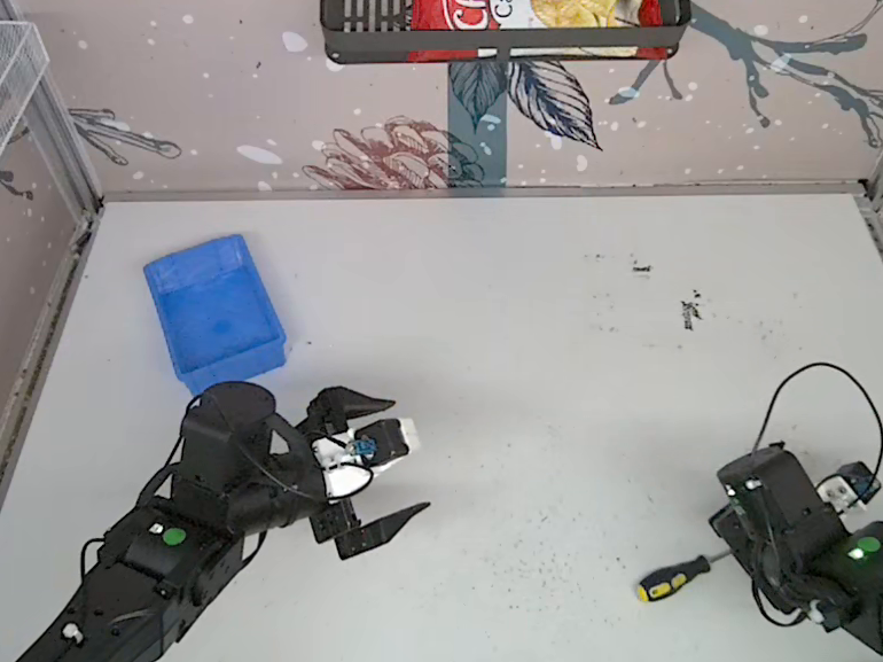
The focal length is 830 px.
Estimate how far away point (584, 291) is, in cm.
111.5
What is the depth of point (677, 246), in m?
1.181
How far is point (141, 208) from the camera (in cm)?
125.6
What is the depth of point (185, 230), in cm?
121.3
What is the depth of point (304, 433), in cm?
72.7
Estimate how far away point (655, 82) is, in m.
1.148
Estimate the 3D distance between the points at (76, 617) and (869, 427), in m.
0.642
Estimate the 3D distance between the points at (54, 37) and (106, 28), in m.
0.068
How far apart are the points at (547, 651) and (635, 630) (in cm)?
9.3
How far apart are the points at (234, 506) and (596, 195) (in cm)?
79.8
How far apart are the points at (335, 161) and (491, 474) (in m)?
0.531
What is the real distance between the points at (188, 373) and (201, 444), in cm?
38.6
